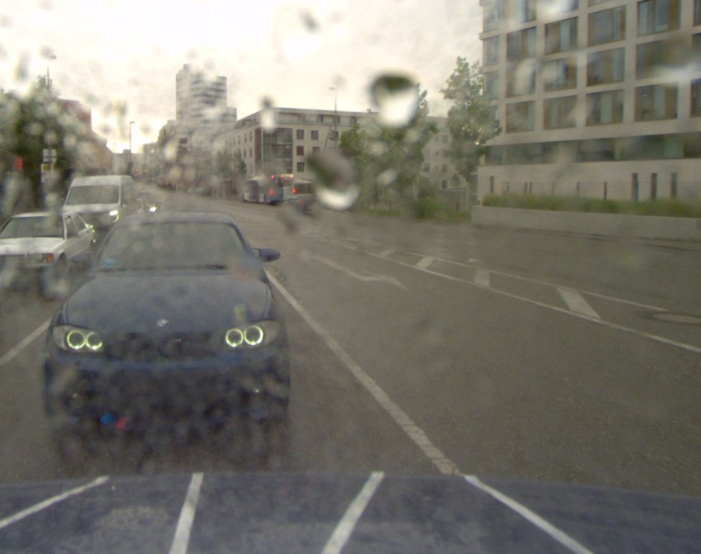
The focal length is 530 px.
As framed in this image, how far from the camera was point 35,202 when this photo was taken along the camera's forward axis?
43878 mm

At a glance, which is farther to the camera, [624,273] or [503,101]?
[503,101]

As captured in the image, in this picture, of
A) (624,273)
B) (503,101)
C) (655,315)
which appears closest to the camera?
(655,315)

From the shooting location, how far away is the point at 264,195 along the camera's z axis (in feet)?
189

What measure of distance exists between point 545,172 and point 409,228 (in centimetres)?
3280

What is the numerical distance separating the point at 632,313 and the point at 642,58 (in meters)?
46.4

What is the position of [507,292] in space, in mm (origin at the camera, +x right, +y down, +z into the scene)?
(2354, 189, 9825)

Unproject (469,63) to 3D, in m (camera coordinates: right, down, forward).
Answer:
(4.98, -9.56, 25.15)

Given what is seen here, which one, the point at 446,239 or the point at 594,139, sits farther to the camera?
the point at 594,139

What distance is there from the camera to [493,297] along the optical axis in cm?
925

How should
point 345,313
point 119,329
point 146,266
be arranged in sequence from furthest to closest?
point 345,313
point 146,266
point 119,329

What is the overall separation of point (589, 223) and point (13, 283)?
17502 mm

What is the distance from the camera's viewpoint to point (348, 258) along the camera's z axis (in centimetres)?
1427

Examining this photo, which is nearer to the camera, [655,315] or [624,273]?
[655,315]

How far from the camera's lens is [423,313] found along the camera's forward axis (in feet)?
26.4

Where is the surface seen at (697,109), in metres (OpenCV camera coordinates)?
(24.04, -12.61, 46.26)

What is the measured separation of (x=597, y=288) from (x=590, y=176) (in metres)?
43.8

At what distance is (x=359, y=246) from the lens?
16656 millimetres

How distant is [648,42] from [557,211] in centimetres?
3352

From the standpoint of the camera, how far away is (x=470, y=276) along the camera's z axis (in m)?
11.5

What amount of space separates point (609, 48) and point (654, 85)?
4431 millimetres

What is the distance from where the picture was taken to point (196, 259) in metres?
6.14

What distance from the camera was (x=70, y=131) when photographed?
40720 millimetres
